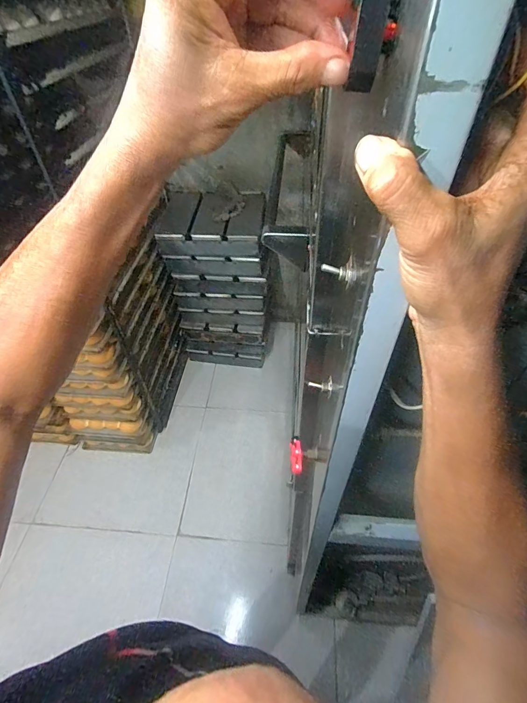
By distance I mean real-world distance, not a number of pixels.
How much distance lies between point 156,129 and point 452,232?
16.4 cm

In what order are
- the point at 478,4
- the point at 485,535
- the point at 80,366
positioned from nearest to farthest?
the point at 478,4 → the point at 485,535 → the point at 80,366

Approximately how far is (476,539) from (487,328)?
14.4 centimetres

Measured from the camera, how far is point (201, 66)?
17.9 cm

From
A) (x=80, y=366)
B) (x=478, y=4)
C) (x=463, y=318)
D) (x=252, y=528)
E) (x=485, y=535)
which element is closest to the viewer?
(x=478, y=4)

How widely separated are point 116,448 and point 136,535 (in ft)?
1.21

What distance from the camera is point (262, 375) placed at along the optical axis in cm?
182.1

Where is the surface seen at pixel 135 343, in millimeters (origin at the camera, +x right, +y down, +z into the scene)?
(-482, -29, 1362)

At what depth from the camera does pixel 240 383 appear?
1788mm

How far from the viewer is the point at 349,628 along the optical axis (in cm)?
112.5

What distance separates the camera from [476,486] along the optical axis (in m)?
0.23

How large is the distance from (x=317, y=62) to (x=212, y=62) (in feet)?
0.17

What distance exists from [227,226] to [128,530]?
1.23 meters

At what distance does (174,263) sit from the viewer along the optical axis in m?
1.46

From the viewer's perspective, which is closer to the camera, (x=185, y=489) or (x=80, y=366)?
(x=80, y=366)

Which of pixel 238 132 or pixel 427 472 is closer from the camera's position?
pixel 427 472

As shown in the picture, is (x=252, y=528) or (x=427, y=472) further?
(x=252, y=528)

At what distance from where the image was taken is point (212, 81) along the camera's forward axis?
183 millimetres

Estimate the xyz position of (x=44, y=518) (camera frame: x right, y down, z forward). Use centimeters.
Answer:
(-83.2, 63.5, 137.2)

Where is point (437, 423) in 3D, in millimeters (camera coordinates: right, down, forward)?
(113, 47, 234)

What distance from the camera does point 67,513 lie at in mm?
1398

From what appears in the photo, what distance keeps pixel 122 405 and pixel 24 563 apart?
24.92 inches

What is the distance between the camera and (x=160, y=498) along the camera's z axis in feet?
4.74
